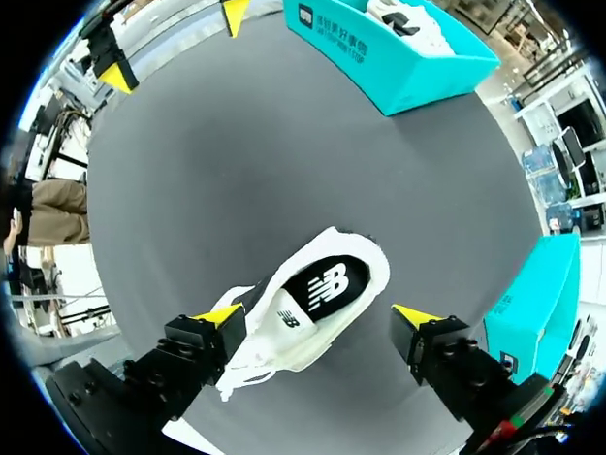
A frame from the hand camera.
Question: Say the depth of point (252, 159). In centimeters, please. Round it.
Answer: The depth is 27 cm.

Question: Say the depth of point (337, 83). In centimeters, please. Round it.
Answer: The depth is 28 cm.

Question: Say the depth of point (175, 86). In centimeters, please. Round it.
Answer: The depth is 30 cm.

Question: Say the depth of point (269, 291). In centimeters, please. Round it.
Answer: The depth is 17 cm.

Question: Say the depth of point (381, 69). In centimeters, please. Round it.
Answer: The depth is 21 cm.

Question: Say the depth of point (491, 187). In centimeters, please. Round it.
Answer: The depth is 26 cm.

